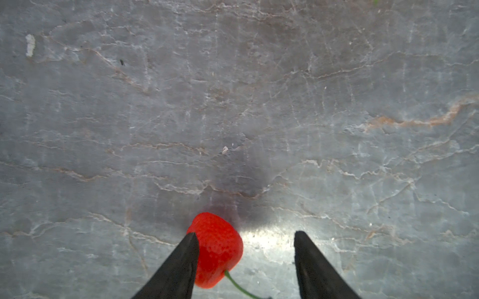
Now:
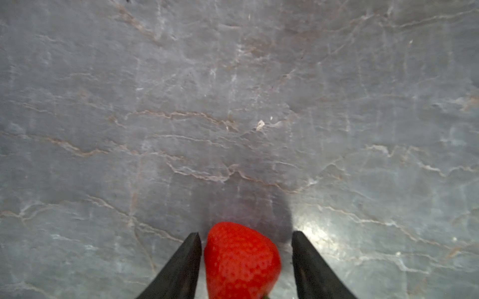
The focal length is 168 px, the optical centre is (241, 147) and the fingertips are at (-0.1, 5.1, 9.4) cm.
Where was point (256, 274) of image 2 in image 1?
[225, 251]
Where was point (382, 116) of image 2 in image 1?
[311, 139]
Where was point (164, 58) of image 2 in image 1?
[150, 104]
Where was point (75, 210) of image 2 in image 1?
[79, 226]
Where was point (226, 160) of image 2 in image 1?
[200, 177]
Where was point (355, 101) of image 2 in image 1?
[291, 129]
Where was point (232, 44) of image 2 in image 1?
[201, 93]
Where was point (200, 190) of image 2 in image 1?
[181, 202]
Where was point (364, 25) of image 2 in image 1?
[293, 77]
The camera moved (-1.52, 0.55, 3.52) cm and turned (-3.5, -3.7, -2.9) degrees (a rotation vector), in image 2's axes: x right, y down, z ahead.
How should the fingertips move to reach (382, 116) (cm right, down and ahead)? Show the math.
In image 1: (311, 139)
Lens distortion: small
Corrected for the turn = (311, 139) rotated by (3.5, 3.7, 2.9) degrees = (325, 132)
Disparity in x = 325 − 382 = -57 px
Pixels from centre = 325 − 241 = 84 px
Depth = (focal length × move right − pixels from centre × move ahead) ÷ disparity = (168 × (-1.52) − 84 × 3.52) ÷ (-57) = (-255.36 − 295.68) ÷ (-57) = -551.04 ÷ (-57) = 9.7 cm
Right of the camera ≈ 8.1 cm
Down from the camera ≈ -1.6 cm
From the fingertips = (right, down, depth) − fingertips = (8.1, -1.6, 9.7) − (-0.1, 5.1, 9.4) = (8.2, -6.7, 0.3) cm
If I closed now, would that point be between the fingertips? no
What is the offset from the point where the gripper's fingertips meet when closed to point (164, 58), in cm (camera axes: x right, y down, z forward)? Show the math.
In image 1: (150, 104)
Lens distortion: small
Corrected for the turn = (150, 104) rotated by (3.5, 3.7, 2.9) degrees = (165, 90)
Disparity in y = 90 − 58 = 32 px
Pixels from centre = 90 − 147 = -57 px
Depth = (focal length × move down − pixels from centre × move ahead) ÷ disparity = (168 × 0.55 − (-57) × 3.52) ÷ 32 = (92.4 − (-200.64)) ÷ 32 = 293.04 ÷ 32 = 9.2 cm
Right of the camera ≈ -4.2 cm
Down from the camera ≈ -4.5 cm
From the fingertips = (right, down, depth) − fingertips = (-4.2, -4.5, 9.2) − (-0.1, 5.1, 9.4) = (-4.1, -9.6, -0.2) cm
If I closed now, would that point be between the fingertips? no
